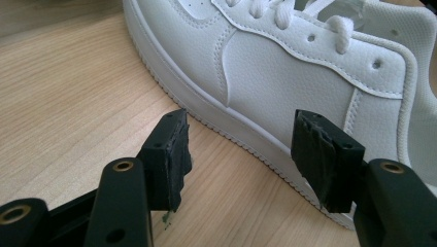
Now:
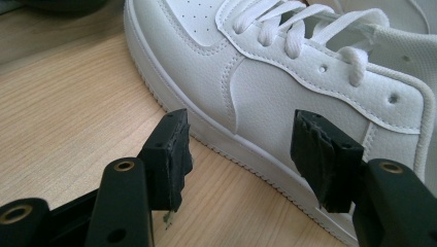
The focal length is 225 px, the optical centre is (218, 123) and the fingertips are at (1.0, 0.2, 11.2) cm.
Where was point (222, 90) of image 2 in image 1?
[214, 61]
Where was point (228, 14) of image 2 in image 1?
out of view
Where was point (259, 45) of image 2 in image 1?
[250, 17]
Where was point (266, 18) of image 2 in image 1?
out of view
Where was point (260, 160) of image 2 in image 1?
[251, 133]
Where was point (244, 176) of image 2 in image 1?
[237, 152]
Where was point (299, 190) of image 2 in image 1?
[290, 167]
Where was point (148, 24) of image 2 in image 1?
out of view
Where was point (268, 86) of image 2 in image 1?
[259, 57]
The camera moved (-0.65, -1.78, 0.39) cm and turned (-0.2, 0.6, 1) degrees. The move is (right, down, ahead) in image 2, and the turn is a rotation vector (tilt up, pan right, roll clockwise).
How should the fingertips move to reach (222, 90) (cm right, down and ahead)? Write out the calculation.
In image 1: (214, 61)
Lens distortion: small
Corrected for the turn = (214, 61) rotated by (0.2, -0.6, -1) degrees = (211, 60)
Disparity in y = 60 - 90 = -30 px
Pixels from centre = 60 - 123 = -63 px
Depth = (focal length * move down - pixels from centre * move ahead) / disparity = (225 * (-1.78) - (-63) * 0.39) / (-30) = (-400.5 - (-24.57)) / (-30) = -375.93 / (-30) = 12.5 cm
Right of the camera = (x - centre x) * depth / focal length = (222 - 218) * 12.5 / 225 = 0.2 cm
Down from the camera = (y - centre y) * depth / focal length = (90 - 123) * 12.5 / 225 = -1.8 cm
Offset = (right, down, depth) - fingertips = (0.2, -1.8, 12.5) - (1.0, 0.2, 11.2) = (-0.8, -2.0, 1.3) cm
Would closing now pinch that exact spot? no
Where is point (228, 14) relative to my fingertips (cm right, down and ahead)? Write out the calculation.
In image 1: out of view, so can't triangulate
Estimated depth ≈ 13.1 cm
Right of the camera = (x - centre x) * depth / focal length = (228 - 218) * 13.1 / 225 = 0.6 cm
Down from the camera = (y - centre y) * depth / focal length = (14 - 123) * 13.1 / 225 = -6.3 cm
Offset = (right, down, depth) - fingertips = (0.6, -6.3, 13.1) - (1.0, 0.2, 11.2) = (-0.4, -6.5, 1.9) cm
Would closing now pinch that exact spot? no
